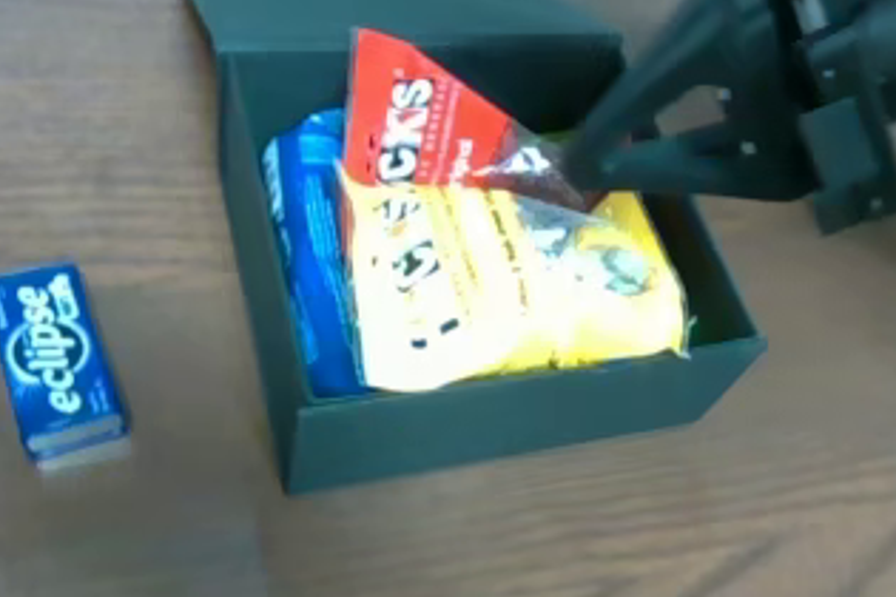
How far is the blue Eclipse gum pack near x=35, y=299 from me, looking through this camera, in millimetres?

382 mm

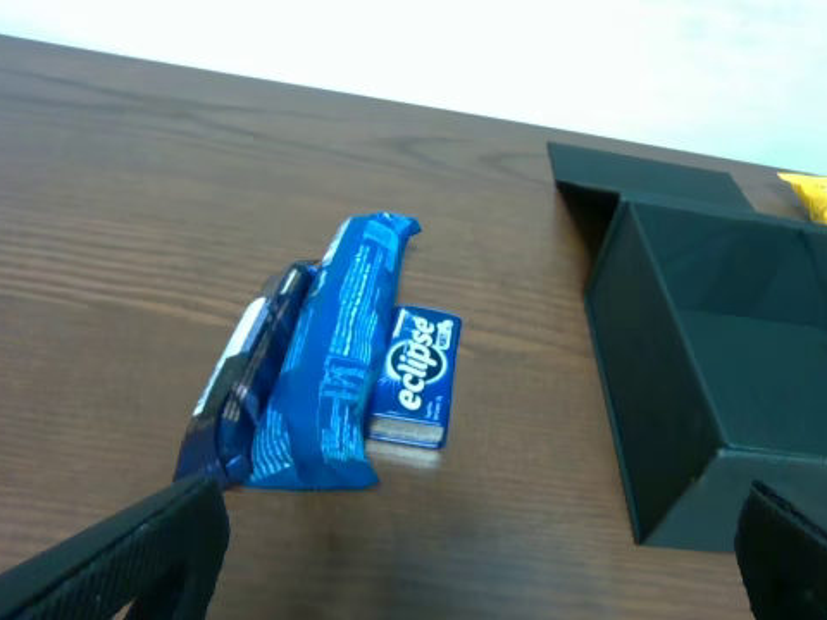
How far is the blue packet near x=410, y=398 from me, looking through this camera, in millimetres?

271 mm

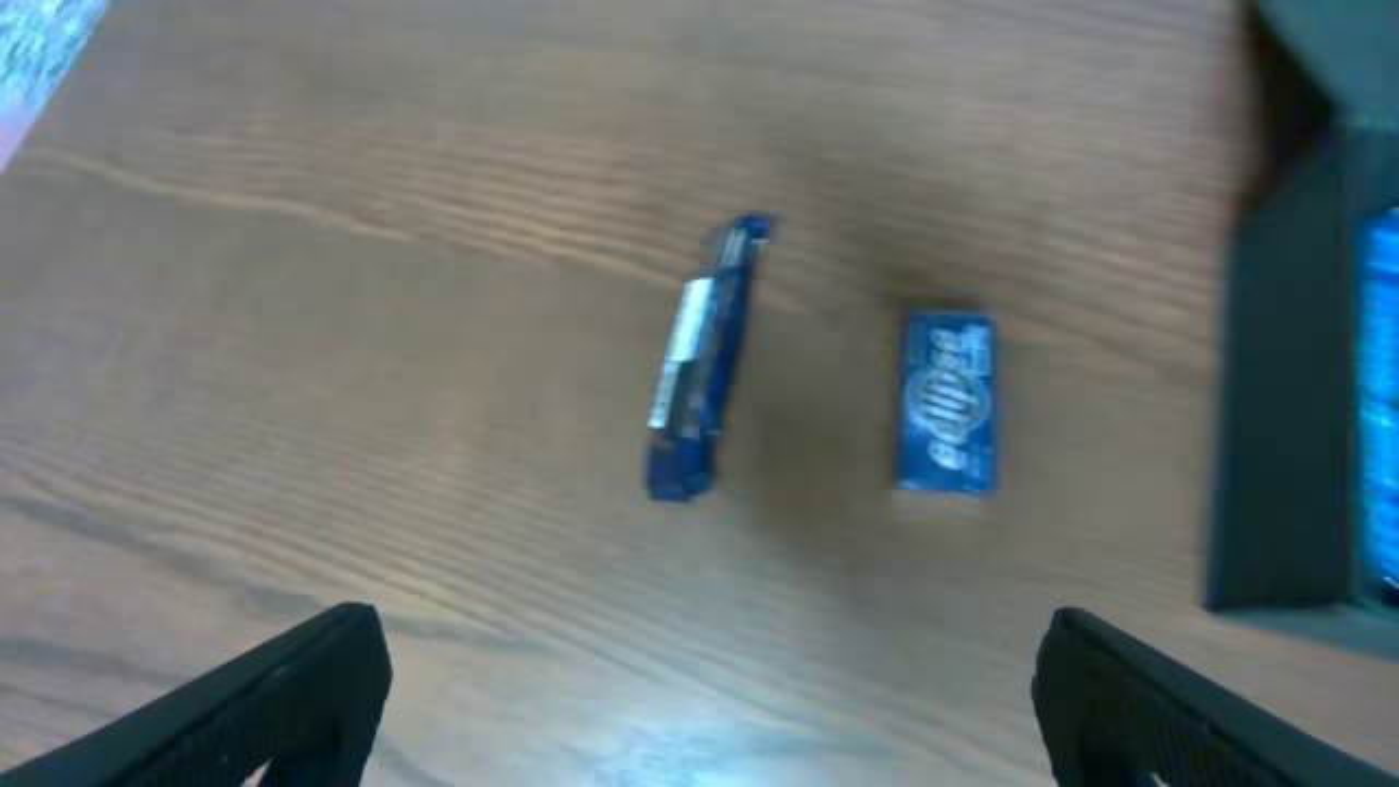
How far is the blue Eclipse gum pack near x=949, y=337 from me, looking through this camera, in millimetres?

313 mm

